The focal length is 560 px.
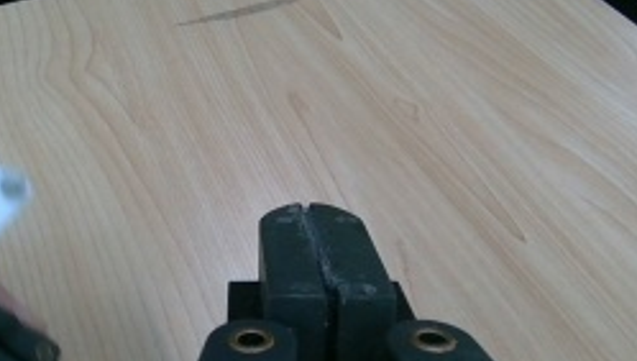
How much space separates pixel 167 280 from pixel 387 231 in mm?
110

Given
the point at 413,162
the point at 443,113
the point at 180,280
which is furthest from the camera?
the point at 443,113

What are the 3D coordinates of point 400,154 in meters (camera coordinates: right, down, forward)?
(0.044, -0.013, 0.314)

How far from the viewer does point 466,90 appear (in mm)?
352

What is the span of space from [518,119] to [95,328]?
0.850ft

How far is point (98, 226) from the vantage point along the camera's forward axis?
0.266m

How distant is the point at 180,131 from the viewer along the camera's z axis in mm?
311

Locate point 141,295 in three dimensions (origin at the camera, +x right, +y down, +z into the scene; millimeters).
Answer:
(-81, 52, 244)

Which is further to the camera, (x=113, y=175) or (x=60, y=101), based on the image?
(x=60, y=101)

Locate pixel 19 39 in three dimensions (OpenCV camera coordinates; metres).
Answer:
(-0.195, -0.092, 0.351)

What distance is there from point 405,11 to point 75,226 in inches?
10.38

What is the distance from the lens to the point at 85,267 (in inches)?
9.84

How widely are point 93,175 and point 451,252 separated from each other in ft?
0.615

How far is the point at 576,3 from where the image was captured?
1.388 ft

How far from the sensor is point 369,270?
0.235 feet

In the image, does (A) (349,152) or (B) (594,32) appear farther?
(B) (594,32)

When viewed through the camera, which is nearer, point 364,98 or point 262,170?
point 262,170

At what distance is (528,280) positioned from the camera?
0.270m

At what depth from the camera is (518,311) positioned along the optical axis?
258mm

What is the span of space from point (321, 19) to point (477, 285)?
213 millimetres

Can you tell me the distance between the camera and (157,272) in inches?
9.94

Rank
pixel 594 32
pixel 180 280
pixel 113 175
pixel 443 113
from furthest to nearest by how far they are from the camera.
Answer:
pixel 594 32 → pixel 443 113 → pixel 113 175 → pixel 180 280

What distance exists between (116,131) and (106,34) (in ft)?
0.296
